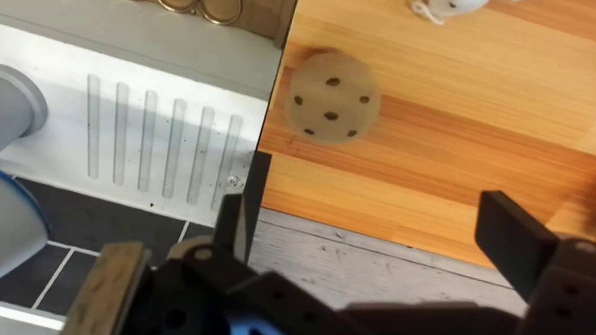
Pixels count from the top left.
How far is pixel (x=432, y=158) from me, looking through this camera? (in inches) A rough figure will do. 13 inches.
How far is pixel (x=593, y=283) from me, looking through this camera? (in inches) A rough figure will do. 4 inches.
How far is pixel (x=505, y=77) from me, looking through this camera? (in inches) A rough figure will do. 11 inches.
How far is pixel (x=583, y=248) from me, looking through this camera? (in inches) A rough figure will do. 5 inches.
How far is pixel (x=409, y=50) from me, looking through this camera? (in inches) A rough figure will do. 11 inches.
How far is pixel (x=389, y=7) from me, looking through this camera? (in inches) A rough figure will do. 10 inches.
